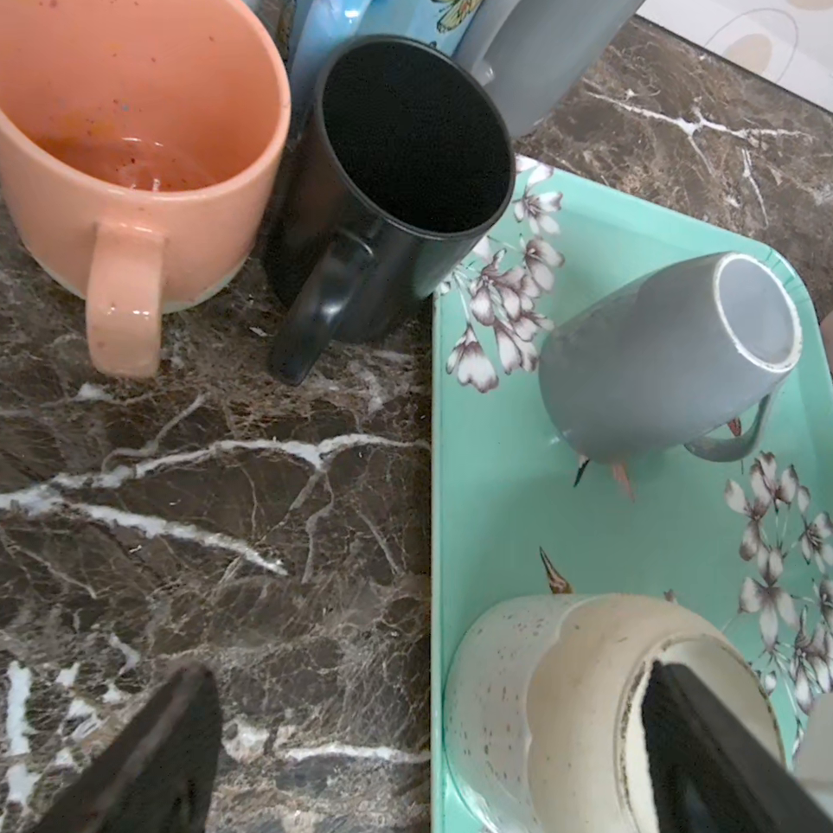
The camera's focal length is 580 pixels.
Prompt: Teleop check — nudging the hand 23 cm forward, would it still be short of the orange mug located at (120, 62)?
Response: no

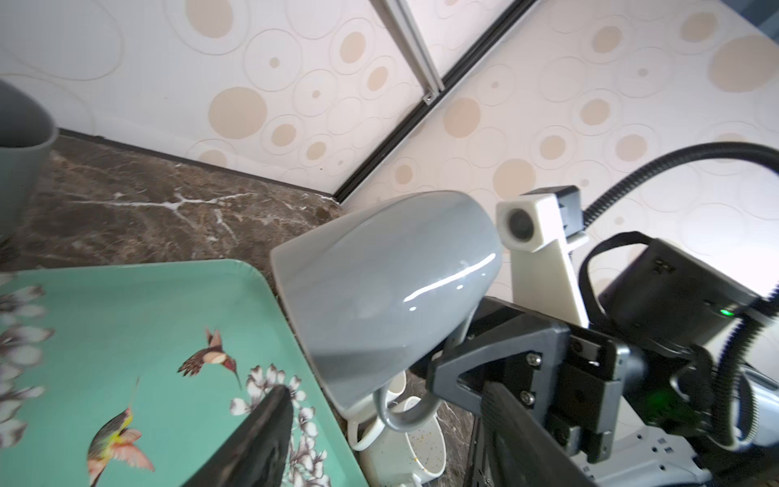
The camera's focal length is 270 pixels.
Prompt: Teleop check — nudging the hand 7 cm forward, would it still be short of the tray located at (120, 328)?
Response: yes

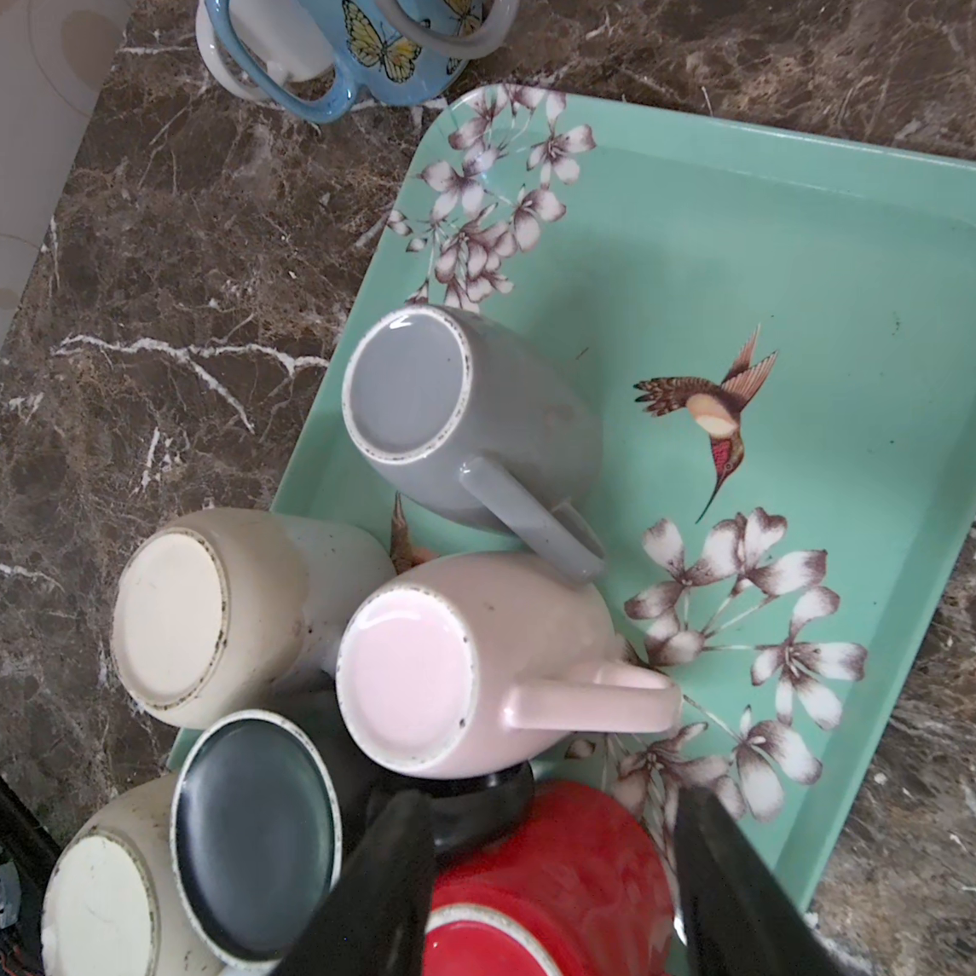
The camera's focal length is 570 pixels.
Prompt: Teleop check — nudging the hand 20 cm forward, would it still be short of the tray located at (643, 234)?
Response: yes

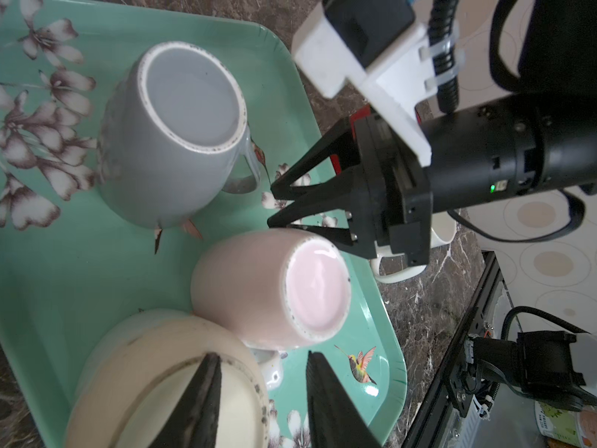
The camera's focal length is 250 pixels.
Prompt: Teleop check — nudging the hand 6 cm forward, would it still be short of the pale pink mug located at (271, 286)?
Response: no

